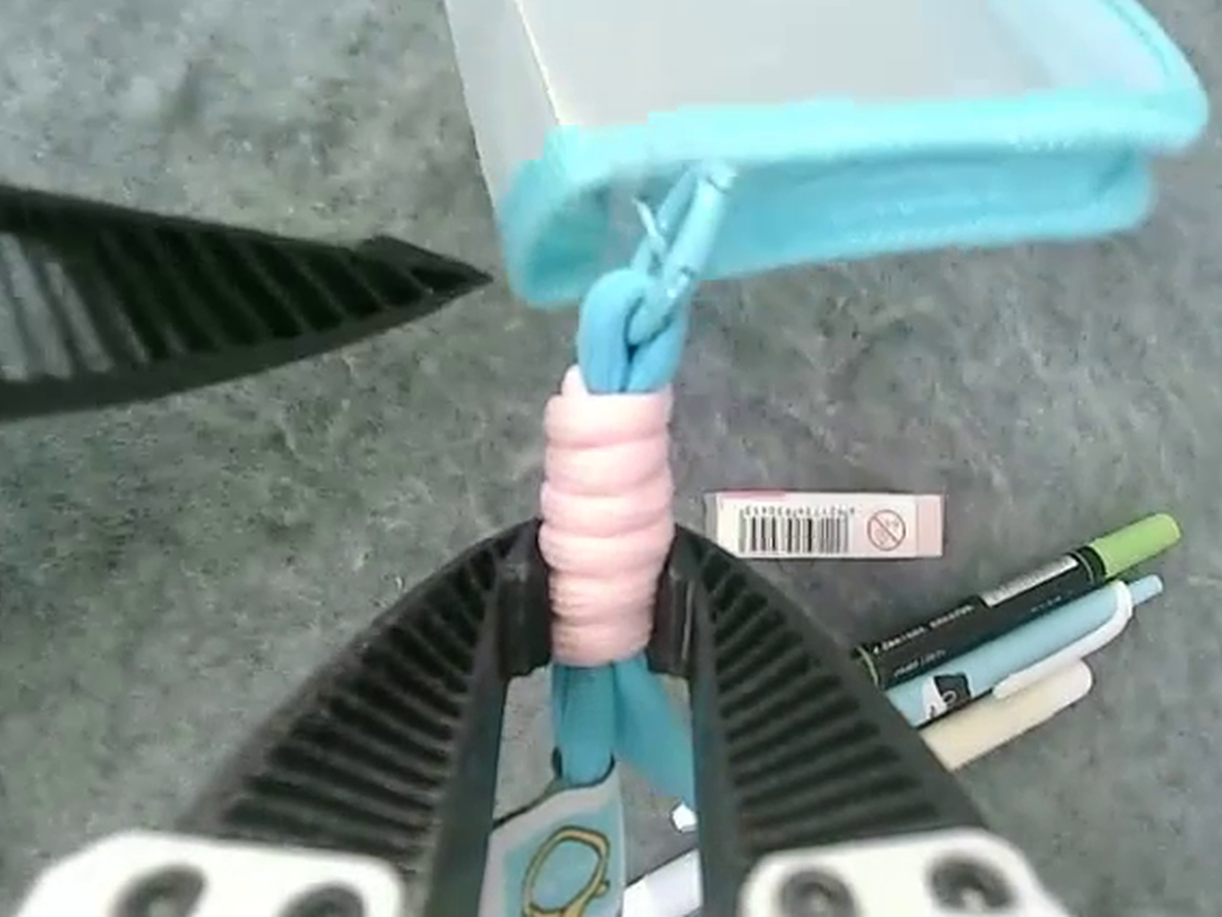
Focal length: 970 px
Q: What's the distance to the pens from the camera position (millimeters)? Reply in plain English.
A: The depth is 253 mm.
Q: What's the distance to the blue strap from the camera position (millimeters)? Reply in plain English.
A: The depth is 118 mm.
Q: What's the distance to the small barcode-labelled eraser from the camera position (millimeters)? Reply in plain English.
A: The depth is 243 mm.
Q: How much is the width of the small barcode-labelled eraser (millimeters)? Reply in plain English.
A: About 16 mm.
Q: What length does the small barcode-labelled eraser have (millimeters)? Reply in plain English.
A: It's 61 mm long.
